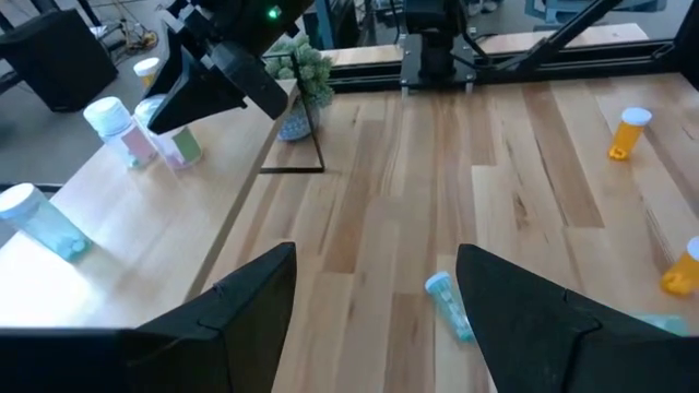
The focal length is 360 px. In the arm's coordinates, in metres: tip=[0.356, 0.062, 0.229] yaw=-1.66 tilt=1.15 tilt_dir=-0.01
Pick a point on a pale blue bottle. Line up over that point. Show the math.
Pale blue bottle: pixel (30, 213)
Going straight down, the gripper lands: below the image
Error right in the image ≈ -0.246 m
Error up in the image ≈ 0.101 m
Image right, in the arm's axes = (cos(yaw), sin(yaw)) = (cos(-1.66), sin(-1.66)) = (-0.089, -0.996)
Image up, in the arm's axes = (-sin(yaw), cos(yaw)) = (0.996, -0.089)
Move = error right * image right + error up * image up = -0.246 * (-0.089, -0.996) + 0.101 * (0.996, -0.089) = (0.122, 0.236) m
New position = tip + move = (0.356, 0.062) + (0.122, 0.236) = (0.478, 0.298) m
Length of the move = sqrt(0.122^2 + 0.236^2) = 0.266 m
Already lined up (within 0.02 m)? 0.266 >= 0.02, so no
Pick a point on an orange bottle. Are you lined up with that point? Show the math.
Orange bottle: pixel (637, 116)
Going straight down, the gripper lands: below the image
Error right in the image ≈ 0.287 m
Error up in the image ≈ 0.288 m
Image right, in the arm's axes = (cos(yaw), sin(yaw)) = (cos(-1.66), sin(-1.66)) = (-0.089, -0.996)
Image up, in the arm's axes = (-sin(yaw), cos(yaw)) = (0.996, -0.089)
Move = error right * image right + error up * image up = 0.287 * (-0.089, -0.996) + 0.288 * (0.996, -0.089) = (0.261, -0.311) m
New position = tip + move = (0.356, 0.062) + (0.261, -0.311) = (0.617, -0.249) m
Length of the move = sqrt(0.261^2 + (-0.311)^2) = 0.406 m
Lined up (within 0.02 m)? 0.406 >= 0.02, so no
